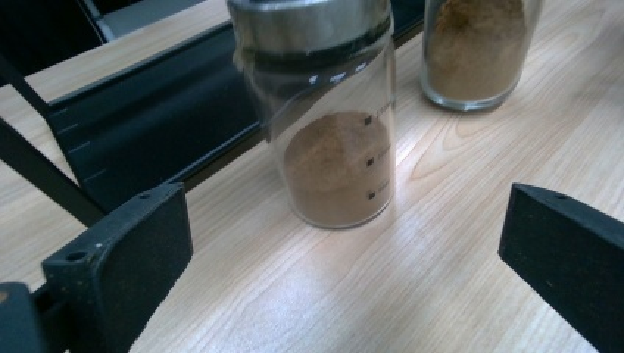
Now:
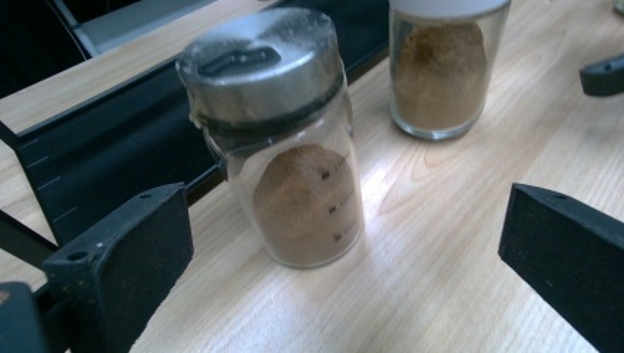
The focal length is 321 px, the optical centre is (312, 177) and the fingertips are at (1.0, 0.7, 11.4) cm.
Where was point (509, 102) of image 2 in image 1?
[545, 77]
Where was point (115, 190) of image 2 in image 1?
[143, 154]
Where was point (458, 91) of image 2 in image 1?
[495, 58]
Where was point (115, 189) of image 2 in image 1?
[143, 153]
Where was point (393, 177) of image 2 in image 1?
[424, 146]
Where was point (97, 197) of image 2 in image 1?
[126, 161]
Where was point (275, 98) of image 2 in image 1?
[325, 26]
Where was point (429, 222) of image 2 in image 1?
[461, 188]
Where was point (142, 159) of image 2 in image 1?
[169, 127]
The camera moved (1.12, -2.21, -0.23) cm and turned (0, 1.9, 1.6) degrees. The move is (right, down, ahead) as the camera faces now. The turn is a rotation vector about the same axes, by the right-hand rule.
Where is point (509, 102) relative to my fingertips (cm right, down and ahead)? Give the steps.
Match in image 1: (545, 77)
Lens distortion: small
Corrected for the turn = (545, 77) rotated by (0, -1.9, -1.6) degrees = (526, 73)
Disparity in y = 73 - 102 = -29 px
Pixels from centre = 73 - 177 = -104 px
Depth = (focal length * move down - pixels from centre * move ahead) / disparity = (321 * (-2.21) - (-104) * (-0.23)) / (-29) = (-709.41 - 23.92) / (-29) = -733.33 / (-29) = 25.3 cm
Right of the camera ≈ 15.8 cm
Down from the camera ≈ -6.0 cm
From the fingertips = (right, down, depth) - fingertips = (15.8, -6.0, 25.3) - (1.0, 0.7, 11.4) = (14.8, -6.7, 13.9) cm
Would the fingertips close on that exact spot? no
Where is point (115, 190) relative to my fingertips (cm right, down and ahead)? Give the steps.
Match in image 1: (143, 154)
Lens distortion: small
Corrected for the turn = (143, 154) rotated by (0, -1.9, -1.6) degrees = (129, 159)
Disparity in y = 159 - 190 = -31 px
Pixels from centre = 159 - 177 = -18 px
Depth = (focal length * move down - pixels from centre * move ahead) / disparity = (321 * (-2.21) - (-18) * (-0.23)) / (-31) = (-709.41 - 4.14) / (-31) = -713.55 / (-31) = 23.0 cm
Right of the camera = (x - centre x) * depth / focal length = (115 - 312) * 23.0 / 321 = -14.1 cm
Down from the camera = (y - centre y) * depth / focal length = (190 - 177) * 23.0 / 321 = 0.9 cm
From the fingertips = (right, down, depth) - fingertips = (-14.1, 0.9, 23.0) - (1.0, 0.7, 11.4) = (-15.1, 0.2, 11.6) cm
Would the fingertips close on that exact spot? no
